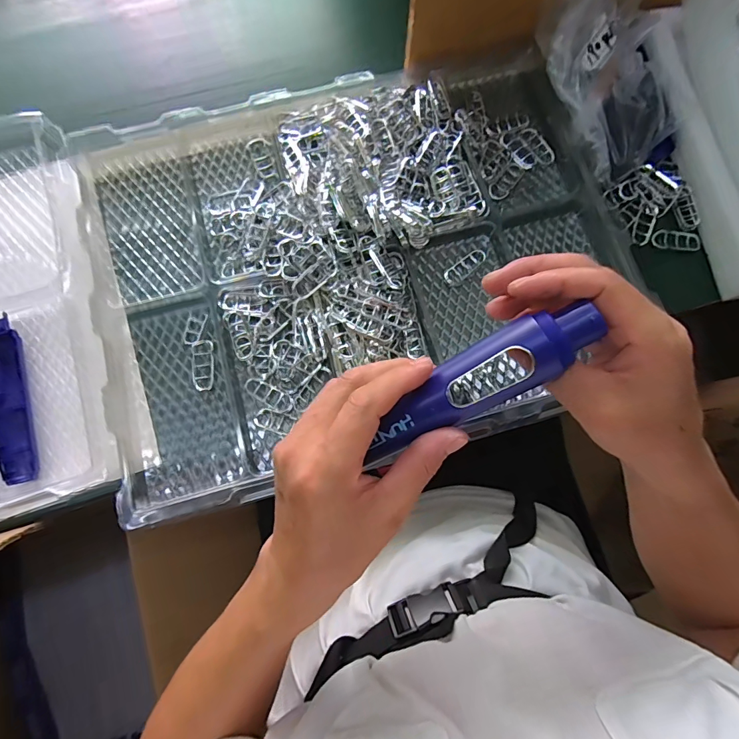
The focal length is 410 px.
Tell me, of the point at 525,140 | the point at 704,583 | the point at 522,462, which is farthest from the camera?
the point at 522,462

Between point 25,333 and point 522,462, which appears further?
point 522,462

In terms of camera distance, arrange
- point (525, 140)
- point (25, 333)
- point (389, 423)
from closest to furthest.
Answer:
point (389, 423)
point (25, 333)
point (525, 140)

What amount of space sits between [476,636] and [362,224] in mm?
378

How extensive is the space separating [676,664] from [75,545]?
2.774 feet

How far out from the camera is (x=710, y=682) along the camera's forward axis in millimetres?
233

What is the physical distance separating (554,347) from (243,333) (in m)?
0.311

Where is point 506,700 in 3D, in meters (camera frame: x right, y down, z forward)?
(0.086, 0.207, 0.259)

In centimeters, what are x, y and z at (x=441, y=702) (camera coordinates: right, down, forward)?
(4.7, 21.8, 27.1)

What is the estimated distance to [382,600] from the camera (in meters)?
0.359

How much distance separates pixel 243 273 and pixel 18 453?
27.5 centimetres

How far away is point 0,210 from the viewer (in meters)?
0.465

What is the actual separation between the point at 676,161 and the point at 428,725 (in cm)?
60.9

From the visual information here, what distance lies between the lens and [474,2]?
448mm

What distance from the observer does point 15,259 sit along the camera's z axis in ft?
1.466

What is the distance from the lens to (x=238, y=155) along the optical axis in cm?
49.0

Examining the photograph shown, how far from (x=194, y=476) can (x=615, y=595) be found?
17.06 inches

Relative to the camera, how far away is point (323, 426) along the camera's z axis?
0.741ft

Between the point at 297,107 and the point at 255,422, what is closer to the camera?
the point at 255,422

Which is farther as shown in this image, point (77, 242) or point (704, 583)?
point (77, 242)

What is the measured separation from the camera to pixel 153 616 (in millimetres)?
492

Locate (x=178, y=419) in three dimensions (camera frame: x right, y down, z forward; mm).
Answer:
(-191, 50, 415)

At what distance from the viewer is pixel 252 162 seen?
0.486 metres
